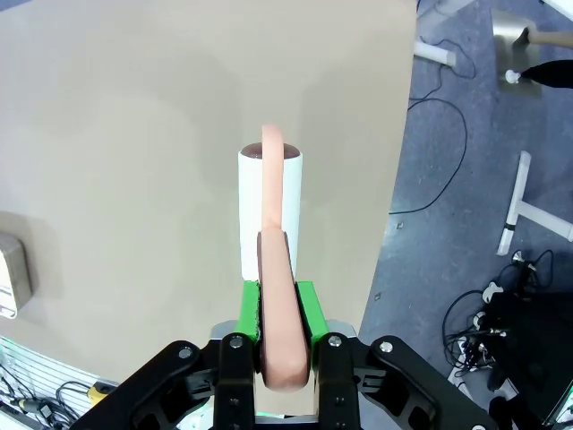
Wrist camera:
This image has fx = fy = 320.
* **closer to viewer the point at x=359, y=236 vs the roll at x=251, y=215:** the roll at x=251, y=215
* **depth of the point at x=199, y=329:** 16.3 inches
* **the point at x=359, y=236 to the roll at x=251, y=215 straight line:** 7.9 inches
